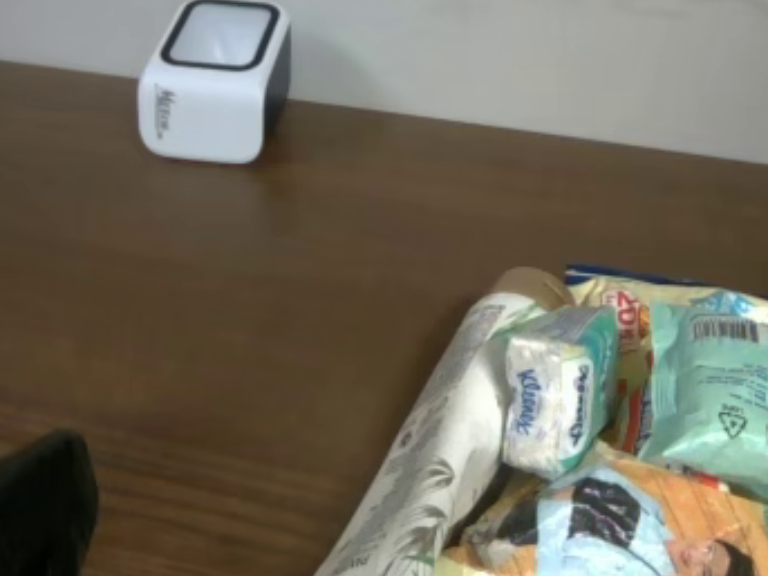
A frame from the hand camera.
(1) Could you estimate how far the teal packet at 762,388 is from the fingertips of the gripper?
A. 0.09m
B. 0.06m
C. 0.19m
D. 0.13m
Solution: C.
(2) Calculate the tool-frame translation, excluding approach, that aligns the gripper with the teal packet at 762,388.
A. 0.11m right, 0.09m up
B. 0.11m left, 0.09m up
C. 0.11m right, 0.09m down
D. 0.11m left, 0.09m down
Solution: C.
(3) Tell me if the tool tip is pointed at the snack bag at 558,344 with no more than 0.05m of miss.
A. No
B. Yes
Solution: A.
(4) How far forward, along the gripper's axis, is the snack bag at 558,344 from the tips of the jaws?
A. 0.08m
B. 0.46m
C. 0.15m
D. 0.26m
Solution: C.
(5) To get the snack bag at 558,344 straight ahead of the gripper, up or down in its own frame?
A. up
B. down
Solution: B.
